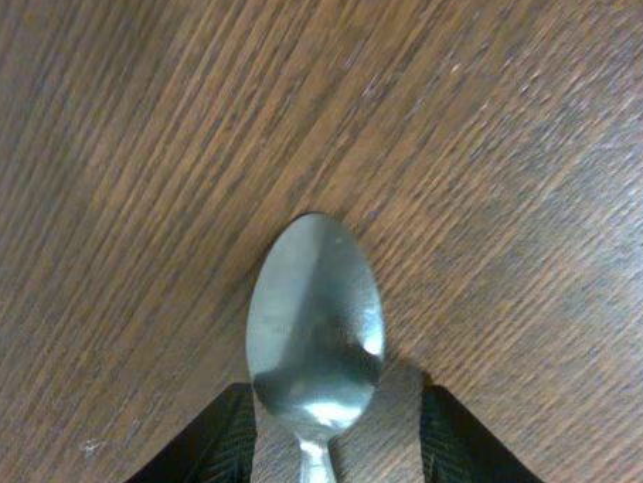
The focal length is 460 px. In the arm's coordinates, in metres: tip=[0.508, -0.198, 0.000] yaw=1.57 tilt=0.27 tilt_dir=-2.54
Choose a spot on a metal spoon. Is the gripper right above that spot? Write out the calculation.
Metal spoon: at (315, 315)
Going straight down, the gripper lands at: (330, 405)
Offset right in the picture ≈ -0.003 m
Offset up in the picture ≈ 0.020 m
Picture right, in the arm's axes = (cos(yaw), sin(yaw)) = (cos(1.57), sin(1.57)) = (0.001, 1.000)
Picture up, in the arm's axes = (-sin(yaw), cos(yaw)) = (-1.000, 0.001)
Move = offset right · picture right + offset up · picture up = -0.003 · (0.001, 1.000) + 0.020 · (-1.000, 0.001) = (-0.020, -0.003) m
Goal = tip + move = (0.508, -0.198) + (-0.020, -0.003) = (0.488, -0.201) m
Distance to move = √((-0.020)² + (-0.003)²) = 0.02022 m
Lined up (within 0.02 m)? 0.02022 ≥ 0.02, so no
